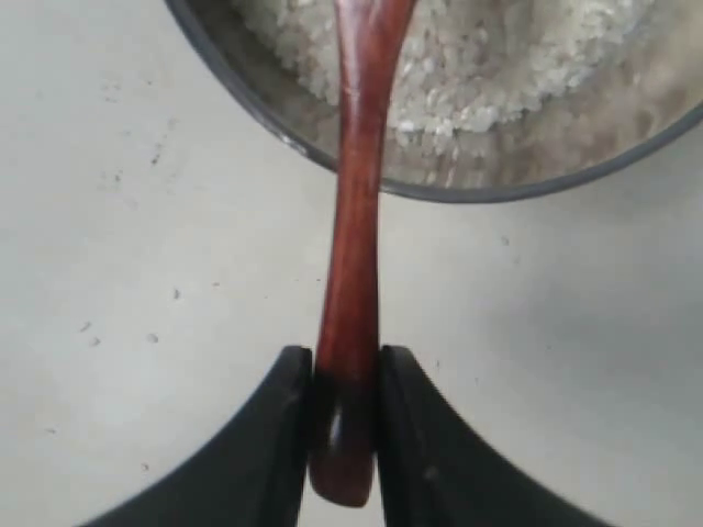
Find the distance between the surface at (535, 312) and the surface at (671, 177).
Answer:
about 7.2 cm
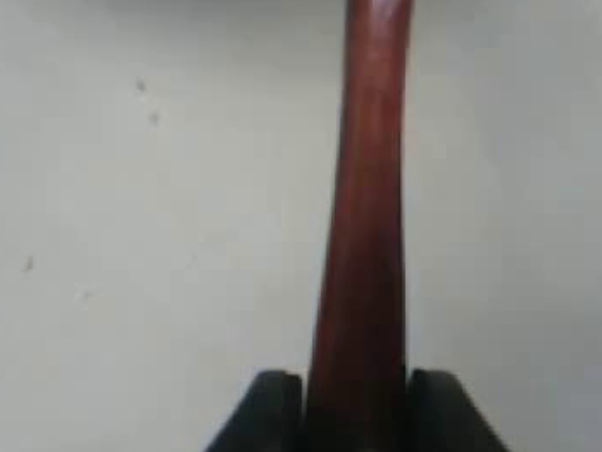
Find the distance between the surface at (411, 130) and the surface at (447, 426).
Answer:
about 19.9 cm
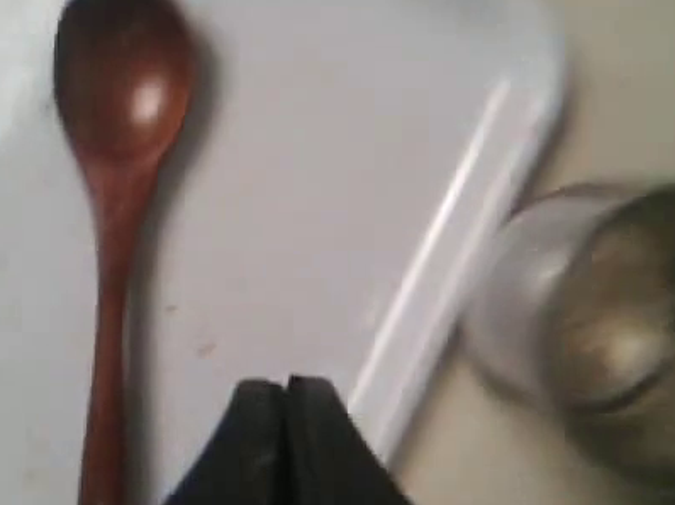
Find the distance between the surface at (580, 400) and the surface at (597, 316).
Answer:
about 2.0 cm
